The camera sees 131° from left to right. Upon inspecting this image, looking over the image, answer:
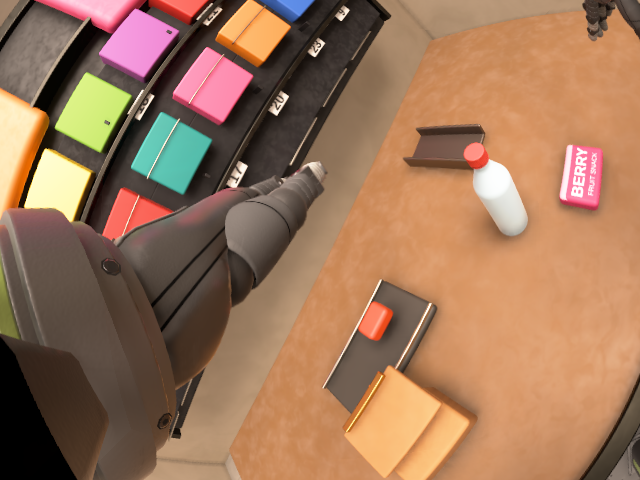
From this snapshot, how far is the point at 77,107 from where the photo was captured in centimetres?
54.8

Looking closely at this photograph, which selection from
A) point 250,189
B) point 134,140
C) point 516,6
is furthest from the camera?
point 516,6

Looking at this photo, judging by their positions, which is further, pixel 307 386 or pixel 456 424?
pixel 307 386

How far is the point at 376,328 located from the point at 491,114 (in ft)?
1.67

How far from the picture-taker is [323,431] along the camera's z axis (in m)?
0.50

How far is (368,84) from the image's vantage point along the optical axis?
195.9cm

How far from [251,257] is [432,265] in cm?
46.9

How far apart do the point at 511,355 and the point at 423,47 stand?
2.88 m

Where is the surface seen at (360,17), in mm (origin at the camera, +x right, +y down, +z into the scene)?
(190, -1046, 1015)

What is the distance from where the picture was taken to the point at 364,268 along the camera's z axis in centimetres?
62.1

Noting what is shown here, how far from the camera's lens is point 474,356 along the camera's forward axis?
0.36m

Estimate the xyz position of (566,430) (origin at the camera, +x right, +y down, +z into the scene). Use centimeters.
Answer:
(31.9, 24.6, 19.8)

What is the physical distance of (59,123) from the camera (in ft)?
1.73

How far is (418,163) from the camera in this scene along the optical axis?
1.938ft

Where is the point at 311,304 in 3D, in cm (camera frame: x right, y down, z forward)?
(-2.2, 16.7, 71.2)

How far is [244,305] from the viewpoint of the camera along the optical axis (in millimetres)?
1848

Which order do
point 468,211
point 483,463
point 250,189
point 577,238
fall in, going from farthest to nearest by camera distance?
point 468,211
point 577,238
point 483,463
point 250,189

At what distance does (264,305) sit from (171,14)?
179.2 centimetres

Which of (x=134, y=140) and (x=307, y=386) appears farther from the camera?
(x=134, y=140)

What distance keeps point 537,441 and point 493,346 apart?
0.17 meters

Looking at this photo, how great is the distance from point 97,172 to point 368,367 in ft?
3.11

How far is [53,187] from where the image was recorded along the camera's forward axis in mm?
563

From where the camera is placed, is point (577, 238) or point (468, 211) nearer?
point (577, 238)
